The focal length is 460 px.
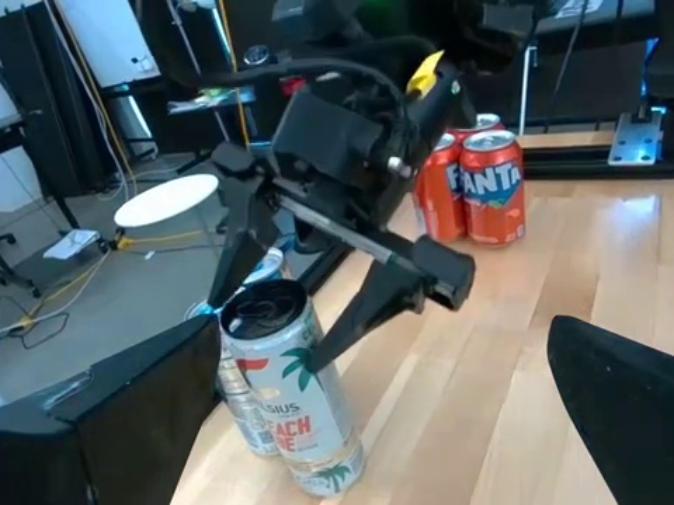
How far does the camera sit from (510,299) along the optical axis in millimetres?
467

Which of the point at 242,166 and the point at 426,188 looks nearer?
the point at 242,166

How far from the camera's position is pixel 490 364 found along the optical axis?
399 millimetres

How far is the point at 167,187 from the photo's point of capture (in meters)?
2.086

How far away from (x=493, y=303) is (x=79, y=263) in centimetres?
365.4

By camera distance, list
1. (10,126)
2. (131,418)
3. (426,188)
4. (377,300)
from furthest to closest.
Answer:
(10,126) → (426,188) → (377,300) → (131,418)

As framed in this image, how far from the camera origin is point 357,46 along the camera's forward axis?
0.834 ft

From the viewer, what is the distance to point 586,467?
303 mm

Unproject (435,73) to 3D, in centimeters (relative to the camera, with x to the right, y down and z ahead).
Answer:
(6.1, -11.1, 28.4)

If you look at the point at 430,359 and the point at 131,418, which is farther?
the point at 430,359

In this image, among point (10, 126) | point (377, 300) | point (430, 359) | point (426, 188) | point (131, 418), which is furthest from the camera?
point (10, 126)

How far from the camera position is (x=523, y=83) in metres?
1.064

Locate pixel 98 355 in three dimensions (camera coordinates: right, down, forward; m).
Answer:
(-1.227, 0.532, 2.300)

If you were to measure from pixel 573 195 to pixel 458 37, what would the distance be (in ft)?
1.340

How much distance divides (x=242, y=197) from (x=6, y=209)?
525.9cm

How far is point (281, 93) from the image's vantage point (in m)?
2.501

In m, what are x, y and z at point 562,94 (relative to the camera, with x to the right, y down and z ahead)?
(0.531, -0.373, 1.080)

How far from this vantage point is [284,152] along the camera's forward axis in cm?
24.1

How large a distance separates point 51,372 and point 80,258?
1444mm

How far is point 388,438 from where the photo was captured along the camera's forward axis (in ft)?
1.181

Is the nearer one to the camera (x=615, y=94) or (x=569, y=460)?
(x=569, y=460)

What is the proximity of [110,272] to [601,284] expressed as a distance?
10.726 feet

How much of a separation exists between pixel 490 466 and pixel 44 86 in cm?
474.9
